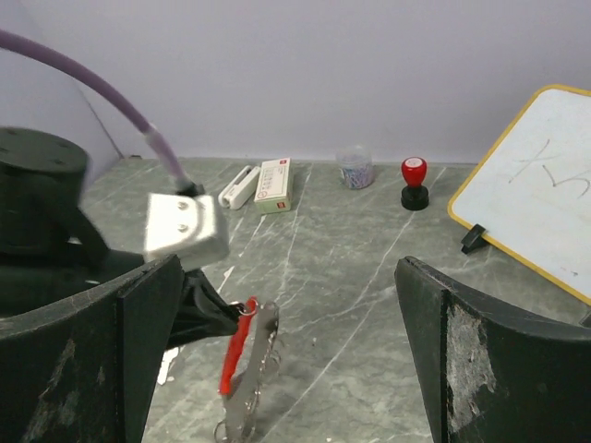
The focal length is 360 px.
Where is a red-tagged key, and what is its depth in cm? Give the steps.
Position in the image: (238, 339)
Edges: (221, 394), (251, 297)
Apparent size = √((251 - 221)² + (394 - 297)²) = 102 px
True size ≈ 10.7 cm
Distance = focal length × true size / apparent size = 360 × 10.7 / 102 = 37.8 cm
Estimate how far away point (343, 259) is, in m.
0.508
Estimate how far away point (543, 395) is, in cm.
6.0
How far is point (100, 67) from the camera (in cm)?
77.3
